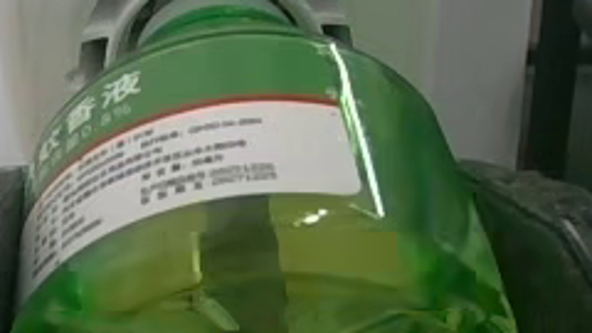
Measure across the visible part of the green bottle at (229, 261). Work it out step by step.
Real size ~ 3.8 cm
Edge pixels: (25, 237), (502, 293)
Apparent size = sqrt((502 - 25)**2 + (293 - 237)**2) = 480 px
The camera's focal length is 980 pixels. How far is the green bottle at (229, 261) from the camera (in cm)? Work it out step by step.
Depth = focal length * real size / apparent size = 980 * 3.8 / 480 = 7.8 cm
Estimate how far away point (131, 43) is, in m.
0.11
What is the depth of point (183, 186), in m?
0.07
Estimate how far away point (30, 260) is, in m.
0.08
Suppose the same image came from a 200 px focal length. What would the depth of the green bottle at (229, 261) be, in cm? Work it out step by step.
Depth = focal length * real size / apparent size = 200 * 3.8 / 480 = 1.6 cm
